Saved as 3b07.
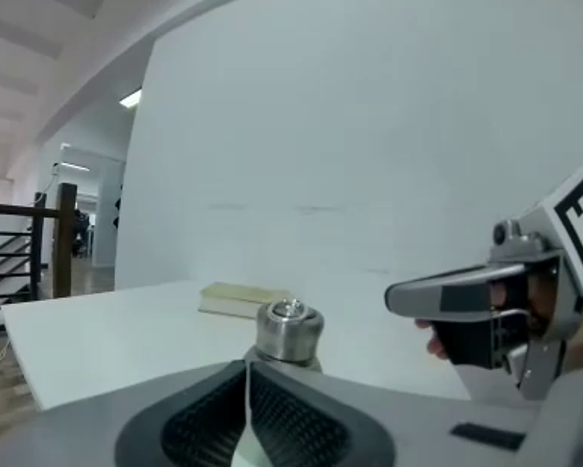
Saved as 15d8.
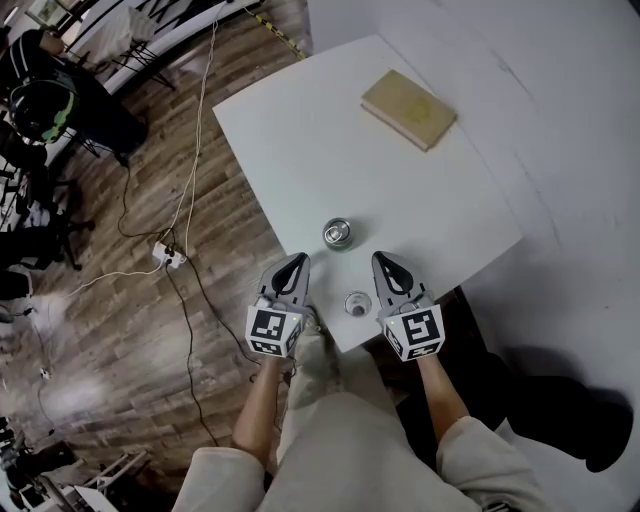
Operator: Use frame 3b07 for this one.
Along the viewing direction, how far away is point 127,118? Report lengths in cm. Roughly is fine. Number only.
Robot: 357
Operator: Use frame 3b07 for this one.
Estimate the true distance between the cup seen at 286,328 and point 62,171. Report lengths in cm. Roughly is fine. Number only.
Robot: 578
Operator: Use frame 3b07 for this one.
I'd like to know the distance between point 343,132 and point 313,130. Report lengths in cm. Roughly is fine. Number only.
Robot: 9
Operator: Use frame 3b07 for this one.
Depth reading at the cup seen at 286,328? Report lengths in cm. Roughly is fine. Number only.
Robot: 15
